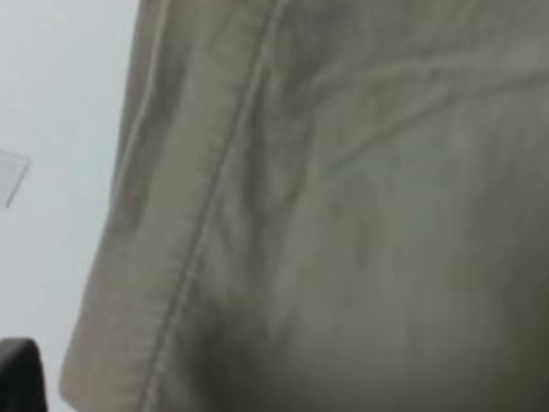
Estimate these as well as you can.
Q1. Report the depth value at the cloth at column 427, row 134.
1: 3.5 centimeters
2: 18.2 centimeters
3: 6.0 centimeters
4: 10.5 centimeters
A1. 2

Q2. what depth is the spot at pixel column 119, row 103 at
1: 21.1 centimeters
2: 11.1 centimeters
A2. 1

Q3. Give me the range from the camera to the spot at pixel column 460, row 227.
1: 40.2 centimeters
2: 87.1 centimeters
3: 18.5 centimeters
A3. 3

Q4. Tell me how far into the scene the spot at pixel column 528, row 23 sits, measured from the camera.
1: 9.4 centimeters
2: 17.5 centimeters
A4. 2

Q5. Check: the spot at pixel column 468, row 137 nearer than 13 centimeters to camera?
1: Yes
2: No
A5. 2

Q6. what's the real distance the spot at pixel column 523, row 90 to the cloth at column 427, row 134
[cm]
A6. 2.4 centimeters

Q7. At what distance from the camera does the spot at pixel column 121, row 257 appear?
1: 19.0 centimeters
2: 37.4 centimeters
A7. 1

